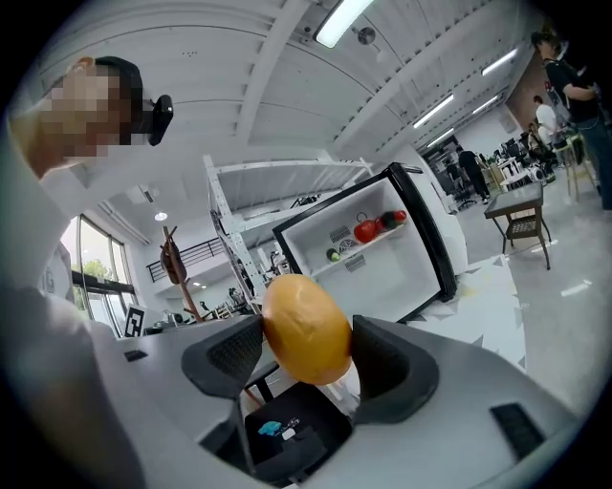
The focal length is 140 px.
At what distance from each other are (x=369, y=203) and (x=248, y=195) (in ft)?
3.48

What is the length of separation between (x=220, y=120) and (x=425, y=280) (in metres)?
2.24

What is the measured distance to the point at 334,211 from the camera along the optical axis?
47.9 cm

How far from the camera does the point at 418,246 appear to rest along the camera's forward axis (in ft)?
1.35

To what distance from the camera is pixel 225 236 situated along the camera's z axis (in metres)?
1.02

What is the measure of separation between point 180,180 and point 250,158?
268.2 cm

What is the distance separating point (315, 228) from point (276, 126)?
202.0 cm

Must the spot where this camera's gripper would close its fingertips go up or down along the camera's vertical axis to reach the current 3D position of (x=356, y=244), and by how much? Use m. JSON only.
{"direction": "up", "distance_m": 0.058}

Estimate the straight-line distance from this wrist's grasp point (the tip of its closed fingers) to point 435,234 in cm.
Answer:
46.3

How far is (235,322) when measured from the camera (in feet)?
0.29

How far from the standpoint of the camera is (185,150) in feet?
4.00

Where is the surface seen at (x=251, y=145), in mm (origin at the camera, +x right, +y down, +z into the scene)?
(-737, -1342, 1650)

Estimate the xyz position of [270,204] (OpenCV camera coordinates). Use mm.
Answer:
(-421, -464, 1597)

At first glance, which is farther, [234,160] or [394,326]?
[234,160]

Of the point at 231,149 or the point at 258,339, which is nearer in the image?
the point at 258,339

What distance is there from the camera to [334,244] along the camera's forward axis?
0.61 metres

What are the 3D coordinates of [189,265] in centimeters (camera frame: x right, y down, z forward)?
(-473.5, 80.3, 489.3)

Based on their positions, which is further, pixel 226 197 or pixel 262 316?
pixel 226 197

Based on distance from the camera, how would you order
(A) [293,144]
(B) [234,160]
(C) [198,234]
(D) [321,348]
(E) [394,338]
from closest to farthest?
(E) [394,338], (D) [321,348], (B) [234,160], (A) [293,144], (C) [198,234]

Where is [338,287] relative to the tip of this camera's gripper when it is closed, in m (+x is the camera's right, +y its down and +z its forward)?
(0.143, 0.130, 0.503)

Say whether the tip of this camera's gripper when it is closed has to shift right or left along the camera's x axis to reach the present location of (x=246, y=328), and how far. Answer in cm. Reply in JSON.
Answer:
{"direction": "left", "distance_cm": 3.5}

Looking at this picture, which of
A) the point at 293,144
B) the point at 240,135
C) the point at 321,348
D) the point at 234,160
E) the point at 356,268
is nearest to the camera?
the point at 321,348

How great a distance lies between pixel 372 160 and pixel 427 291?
4968 millimetres

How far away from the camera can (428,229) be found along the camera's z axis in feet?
1.17

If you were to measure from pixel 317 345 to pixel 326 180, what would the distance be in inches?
74.49

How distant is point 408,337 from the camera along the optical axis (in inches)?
2.38

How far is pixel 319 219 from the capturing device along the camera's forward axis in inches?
18.84
